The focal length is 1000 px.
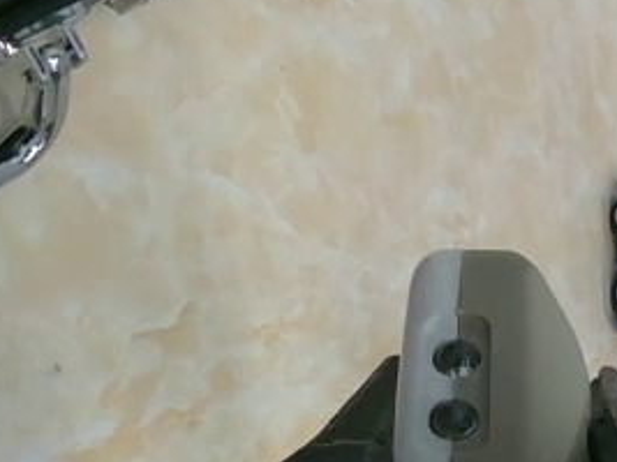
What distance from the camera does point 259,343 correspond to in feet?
1.211

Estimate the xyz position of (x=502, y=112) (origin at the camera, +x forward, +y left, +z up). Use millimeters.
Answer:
(513, -102, 62)

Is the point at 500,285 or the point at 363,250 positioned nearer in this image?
the point at 500,285

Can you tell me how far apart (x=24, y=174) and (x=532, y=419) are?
0.794ft

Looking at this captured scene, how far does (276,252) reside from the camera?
1.253 ft

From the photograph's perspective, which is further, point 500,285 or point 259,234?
point 259,234

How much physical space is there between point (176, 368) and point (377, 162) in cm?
14.0

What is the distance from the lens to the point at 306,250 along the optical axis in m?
0.394

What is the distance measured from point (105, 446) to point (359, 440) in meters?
0.222

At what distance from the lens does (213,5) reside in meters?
0.383

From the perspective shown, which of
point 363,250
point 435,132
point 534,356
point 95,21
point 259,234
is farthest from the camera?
point 435,132

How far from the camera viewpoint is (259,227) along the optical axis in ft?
1.245

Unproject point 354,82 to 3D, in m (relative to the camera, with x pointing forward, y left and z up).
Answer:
(0.432, -0.021, 0.063)

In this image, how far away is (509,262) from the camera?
4.55 inches

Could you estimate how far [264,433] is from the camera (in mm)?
363

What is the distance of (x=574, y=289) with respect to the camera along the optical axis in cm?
53.4

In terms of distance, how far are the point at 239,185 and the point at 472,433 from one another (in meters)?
0.279

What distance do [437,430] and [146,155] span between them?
0.848 ft

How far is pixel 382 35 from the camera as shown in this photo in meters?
0.453

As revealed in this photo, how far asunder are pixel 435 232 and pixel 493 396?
13.93 inches

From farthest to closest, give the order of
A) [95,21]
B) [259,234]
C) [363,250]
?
[363,250] → [259,234] → [95,21]

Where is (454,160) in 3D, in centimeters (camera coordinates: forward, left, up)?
(47.5, -7.1, 3.4)
